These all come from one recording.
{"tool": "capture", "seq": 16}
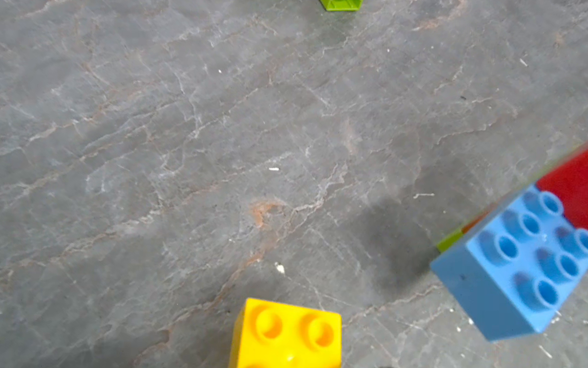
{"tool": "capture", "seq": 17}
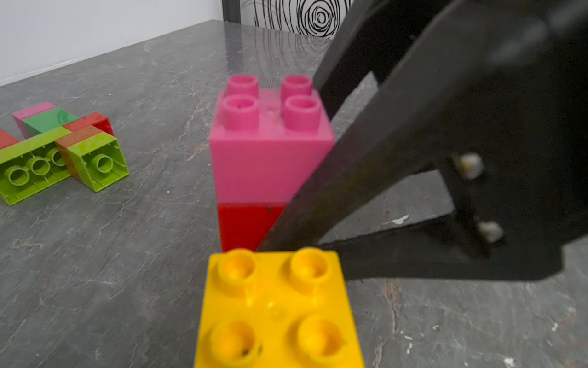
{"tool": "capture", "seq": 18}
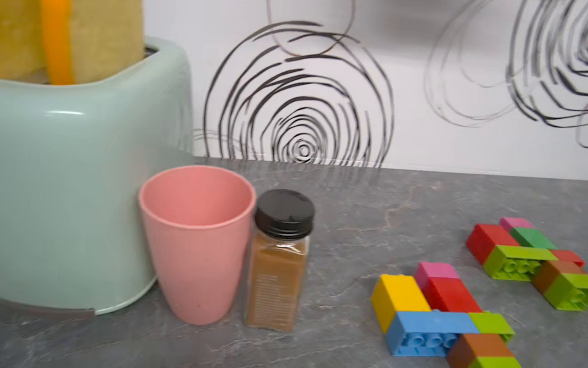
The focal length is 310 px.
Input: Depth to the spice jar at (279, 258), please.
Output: 21.1 cm.
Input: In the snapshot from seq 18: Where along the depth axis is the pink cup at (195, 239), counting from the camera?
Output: 18.6 cm.
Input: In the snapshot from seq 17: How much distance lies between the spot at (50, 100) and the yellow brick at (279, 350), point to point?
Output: 44.9 cm.
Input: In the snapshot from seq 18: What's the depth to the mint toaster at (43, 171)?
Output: 16.6 cm.
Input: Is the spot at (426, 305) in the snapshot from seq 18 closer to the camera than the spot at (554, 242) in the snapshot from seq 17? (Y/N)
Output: N.
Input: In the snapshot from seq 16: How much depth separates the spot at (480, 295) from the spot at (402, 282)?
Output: 5.2 cm.
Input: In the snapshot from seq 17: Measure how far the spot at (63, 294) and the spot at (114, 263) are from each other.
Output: 3.1 cm.
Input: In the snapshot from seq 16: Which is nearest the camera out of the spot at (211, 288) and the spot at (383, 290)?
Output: The spot at (211, 288).
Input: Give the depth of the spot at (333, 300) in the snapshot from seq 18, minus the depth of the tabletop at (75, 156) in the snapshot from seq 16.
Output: 15.0 cm.
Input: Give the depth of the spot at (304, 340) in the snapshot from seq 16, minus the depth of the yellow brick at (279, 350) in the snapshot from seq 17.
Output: 3.2 cm.
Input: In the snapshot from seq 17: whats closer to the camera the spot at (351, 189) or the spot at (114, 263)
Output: The spot at (351, 189).
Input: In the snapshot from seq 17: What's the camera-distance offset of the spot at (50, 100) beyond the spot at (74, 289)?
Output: 20.0 cm.
